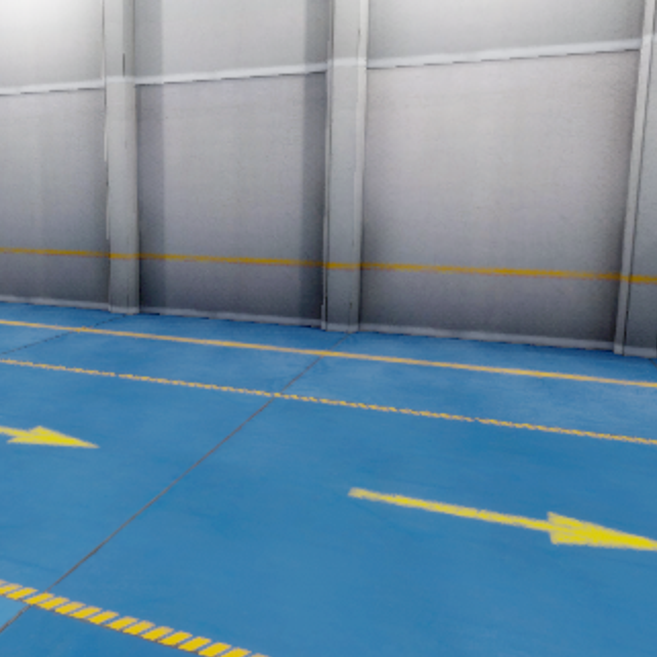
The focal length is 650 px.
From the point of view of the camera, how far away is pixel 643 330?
9.43 meters

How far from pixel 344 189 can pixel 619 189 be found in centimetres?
368

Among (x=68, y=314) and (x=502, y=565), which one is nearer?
(x=502, y=565)

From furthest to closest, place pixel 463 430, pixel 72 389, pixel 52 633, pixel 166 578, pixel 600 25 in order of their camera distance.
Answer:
1. pixel 600 25
2. pixel 72 389
3. pixel 463 430
4. pixel 166 578
5. pixel 52 633

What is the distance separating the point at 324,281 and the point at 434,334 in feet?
6.11

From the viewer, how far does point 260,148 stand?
1044cm

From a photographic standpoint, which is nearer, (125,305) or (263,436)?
(263,436)

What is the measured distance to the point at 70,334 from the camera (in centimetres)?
958

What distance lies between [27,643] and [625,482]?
432cm

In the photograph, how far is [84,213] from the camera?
1147cm

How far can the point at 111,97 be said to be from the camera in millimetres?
10655

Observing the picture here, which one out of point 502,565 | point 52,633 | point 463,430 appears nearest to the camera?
point 52,633

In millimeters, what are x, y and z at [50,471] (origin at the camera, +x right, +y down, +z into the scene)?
(-2168, 1102, 4867)

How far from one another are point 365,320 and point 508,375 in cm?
286

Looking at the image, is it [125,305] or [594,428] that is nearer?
[594,428]

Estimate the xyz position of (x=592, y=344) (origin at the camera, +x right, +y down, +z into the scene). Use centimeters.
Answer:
(359, 19, 984)

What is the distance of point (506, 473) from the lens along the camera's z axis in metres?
5.38

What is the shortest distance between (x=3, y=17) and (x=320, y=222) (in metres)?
7.19

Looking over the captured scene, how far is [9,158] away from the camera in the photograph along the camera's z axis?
38.3 ft

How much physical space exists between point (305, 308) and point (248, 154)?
2683 millimetres

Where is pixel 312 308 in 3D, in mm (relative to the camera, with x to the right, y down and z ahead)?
(-331, -361, 10740)

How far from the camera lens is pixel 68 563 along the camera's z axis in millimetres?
3697

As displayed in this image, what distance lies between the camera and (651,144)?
353 inches
